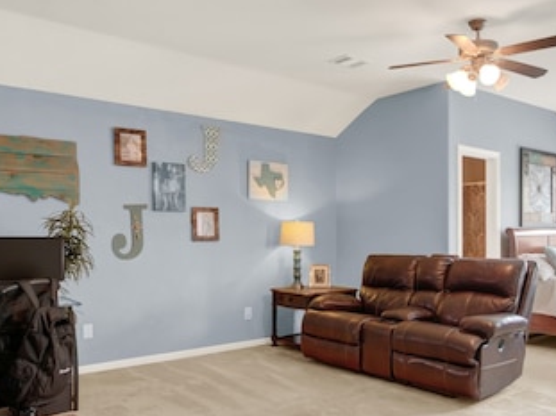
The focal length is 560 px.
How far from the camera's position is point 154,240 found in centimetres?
535

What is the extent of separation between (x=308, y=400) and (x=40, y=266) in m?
2.25

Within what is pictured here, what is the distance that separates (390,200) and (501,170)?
1285mm

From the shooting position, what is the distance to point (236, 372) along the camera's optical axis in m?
4.76

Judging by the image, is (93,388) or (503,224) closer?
(93,388)

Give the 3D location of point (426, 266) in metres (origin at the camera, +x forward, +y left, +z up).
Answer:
(4.73, -1.29, -0.51)

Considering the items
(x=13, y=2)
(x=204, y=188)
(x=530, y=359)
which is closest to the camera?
(x=13, y=2)

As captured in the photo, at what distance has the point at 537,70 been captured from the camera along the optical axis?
390 centimetres

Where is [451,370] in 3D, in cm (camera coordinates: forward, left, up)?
(370, -120, -113)

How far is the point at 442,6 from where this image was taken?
3.68 metres

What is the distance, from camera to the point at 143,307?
5.24 meters

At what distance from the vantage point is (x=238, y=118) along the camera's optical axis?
591cm

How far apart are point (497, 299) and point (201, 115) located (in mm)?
3309

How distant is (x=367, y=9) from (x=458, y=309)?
7.63 ft

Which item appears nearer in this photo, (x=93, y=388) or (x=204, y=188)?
(x=93, y=388)

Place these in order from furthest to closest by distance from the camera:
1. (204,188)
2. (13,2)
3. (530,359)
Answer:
(204,188) → (530,359) → (13,2)

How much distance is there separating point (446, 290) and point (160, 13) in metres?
3.00

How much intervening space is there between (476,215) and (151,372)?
4004mm

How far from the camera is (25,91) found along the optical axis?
4864 mm

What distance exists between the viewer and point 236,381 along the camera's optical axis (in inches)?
176

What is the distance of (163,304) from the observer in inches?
211

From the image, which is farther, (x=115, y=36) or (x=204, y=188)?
(x=204, y=188)

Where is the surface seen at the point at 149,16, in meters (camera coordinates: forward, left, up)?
(4.13, 0.86, 1.31)
